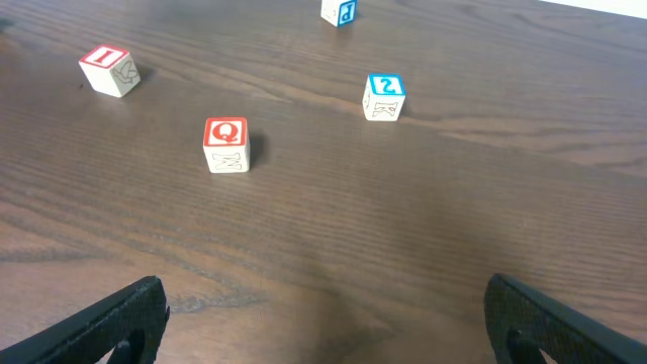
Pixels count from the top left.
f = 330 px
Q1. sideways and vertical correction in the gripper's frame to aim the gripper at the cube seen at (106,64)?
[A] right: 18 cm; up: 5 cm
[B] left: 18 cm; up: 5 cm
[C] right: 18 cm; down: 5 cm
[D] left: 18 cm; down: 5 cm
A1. [B]

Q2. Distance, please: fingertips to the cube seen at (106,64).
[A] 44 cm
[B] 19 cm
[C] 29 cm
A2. [C]

